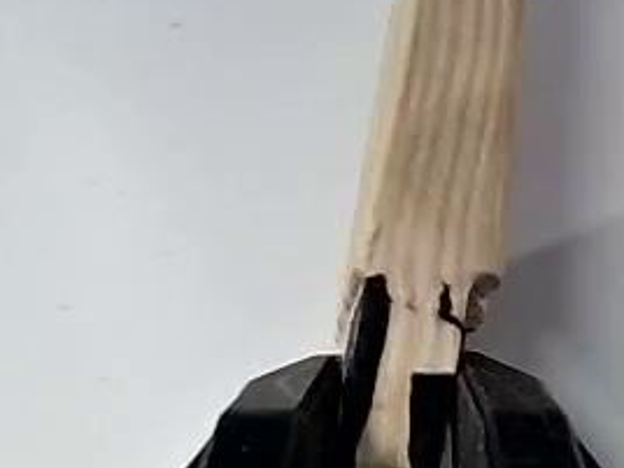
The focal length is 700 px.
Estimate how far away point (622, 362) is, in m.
0.123
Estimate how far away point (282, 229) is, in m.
0.159
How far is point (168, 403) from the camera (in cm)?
13.9
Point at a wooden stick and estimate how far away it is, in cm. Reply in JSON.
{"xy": [434, 196], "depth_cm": 10.4}
